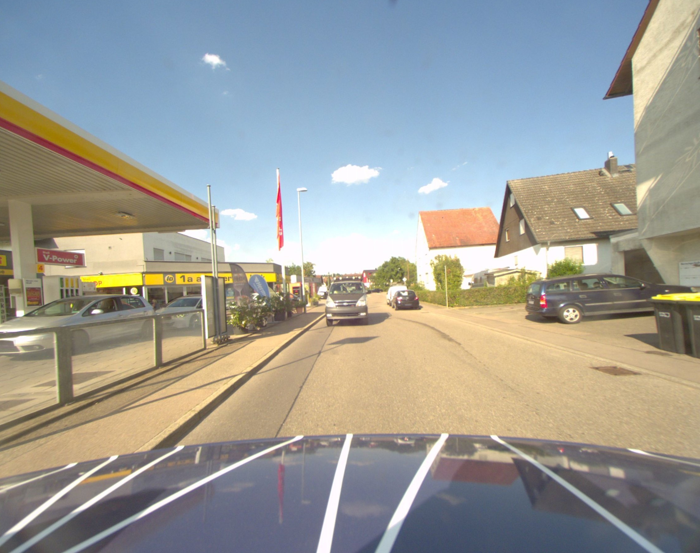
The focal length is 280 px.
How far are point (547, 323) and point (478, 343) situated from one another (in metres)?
4.02

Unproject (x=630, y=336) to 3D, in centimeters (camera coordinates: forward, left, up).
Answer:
(714, -720, -157)

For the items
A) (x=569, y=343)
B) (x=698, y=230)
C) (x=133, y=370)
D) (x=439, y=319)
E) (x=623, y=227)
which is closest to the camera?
(x=133, y=370)

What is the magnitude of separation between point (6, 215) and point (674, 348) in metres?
18.8

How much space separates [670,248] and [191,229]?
18.9 metres

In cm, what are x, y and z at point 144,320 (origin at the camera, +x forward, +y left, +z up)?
(965, 710, -153)

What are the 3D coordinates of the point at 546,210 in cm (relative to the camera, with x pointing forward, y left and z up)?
(2132, -1463, 480)

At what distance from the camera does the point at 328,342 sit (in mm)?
8824

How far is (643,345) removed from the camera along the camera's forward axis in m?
6.35

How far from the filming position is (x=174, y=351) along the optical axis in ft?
25.7

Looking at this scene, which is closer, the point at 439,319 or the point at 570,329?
the point at 570,329

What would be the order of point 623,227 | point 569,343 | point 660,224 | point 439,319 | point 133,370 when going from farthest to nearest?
point 623,227 > point 439,319 > point 660,224 > point 569,343 > point 133,370

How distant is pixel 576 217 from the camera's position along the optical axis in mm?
20293

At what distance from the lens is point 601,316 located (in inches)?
335

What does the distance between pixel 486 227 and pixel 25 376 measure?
4380cm

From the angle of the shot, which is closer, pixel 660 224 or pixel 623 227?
pixel 660 224

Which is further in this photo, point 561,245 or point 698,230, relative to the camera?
point 561,245

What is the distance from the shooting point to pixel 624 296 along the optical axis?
8427 millimetres

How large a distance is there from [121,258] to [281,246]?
12890mm

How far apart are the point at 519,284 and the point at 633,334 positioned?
12189 mm

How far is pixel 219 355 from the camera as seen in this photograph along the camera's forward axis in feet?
23.0

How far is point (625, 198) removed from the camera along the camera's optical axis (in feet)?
67.6

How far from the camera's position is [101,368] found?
634cm
